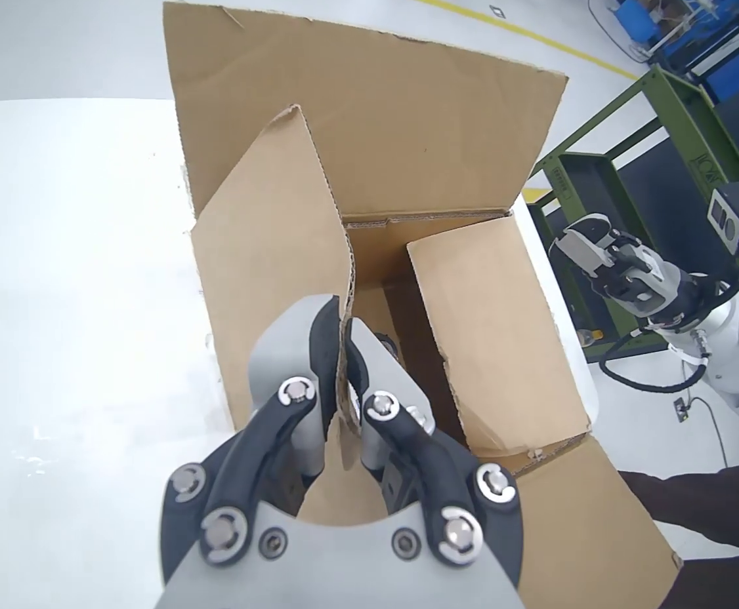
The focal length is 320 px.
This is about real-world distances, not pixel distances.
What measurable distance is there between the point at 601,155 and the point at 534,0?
9.357ft

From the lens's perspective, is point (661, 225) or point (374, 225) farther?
point (661, 225)

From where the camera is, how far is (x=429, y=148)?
9.63 inches

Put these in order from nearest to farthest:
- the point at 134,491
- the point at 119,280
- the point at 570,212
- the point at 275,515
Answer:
the point at 275,515 → the point at 134,491 → the point at 119,280 → the point at 570,212

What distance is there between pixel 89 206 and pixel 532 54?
3.11 m

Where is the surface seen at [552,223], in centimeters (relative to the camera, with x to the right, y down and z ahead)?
(87.3, -38.7, 156.4)

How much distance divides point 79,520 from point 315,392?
1.103 ft

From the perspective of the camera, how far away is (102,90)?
3.194ft

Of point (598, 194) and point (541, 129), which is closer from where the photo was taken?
point (541, 129)

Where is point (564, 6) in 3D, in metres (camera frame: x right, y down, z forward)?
(1.934, -2.940, 3.097)

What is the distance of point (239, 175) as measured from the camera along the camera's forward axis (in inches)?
7.33

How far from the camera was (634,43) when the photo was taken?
3348 mm

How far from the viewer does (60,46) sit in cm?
95.6

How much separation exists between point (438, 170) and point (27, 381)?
423 mm

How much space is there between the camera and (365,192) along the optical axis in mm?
251

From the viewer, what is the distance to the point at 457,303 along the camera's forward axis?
0.32m

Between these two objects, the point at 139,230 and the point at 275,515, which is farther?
the point at 139,230

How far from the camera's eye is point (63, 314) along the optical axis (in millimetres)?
282

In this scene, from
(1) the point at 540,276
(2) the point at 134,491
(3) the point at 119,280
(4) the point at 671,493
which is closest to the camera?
(2) the point at 134,491

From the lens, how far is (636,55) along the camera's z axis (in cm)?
328.9

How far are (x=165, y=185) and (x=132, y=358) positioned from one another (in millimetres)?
213

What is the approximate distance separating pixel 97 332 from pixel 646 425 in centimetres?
210.3

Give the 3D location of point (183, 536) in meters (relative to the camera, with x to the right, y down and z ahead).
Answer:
(-0.038, 0.048, 0.057)
